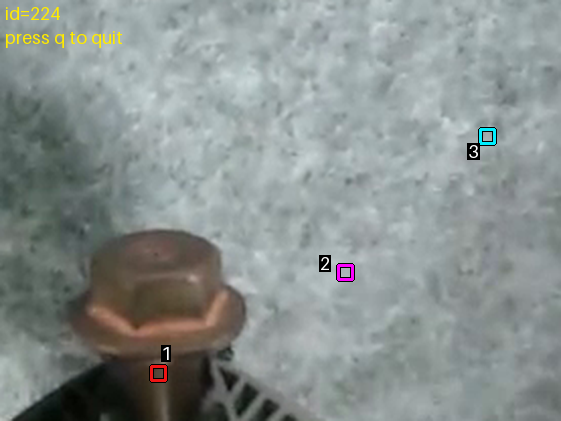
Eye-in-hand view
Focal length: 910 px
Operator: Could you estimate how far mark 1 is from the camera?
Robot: 11 cm.
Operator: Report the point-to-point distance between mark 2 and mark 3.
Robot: 3 cm.
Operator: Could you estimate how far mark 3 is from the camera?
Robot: 15 cm.
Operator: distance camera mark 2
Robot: 14 cm.
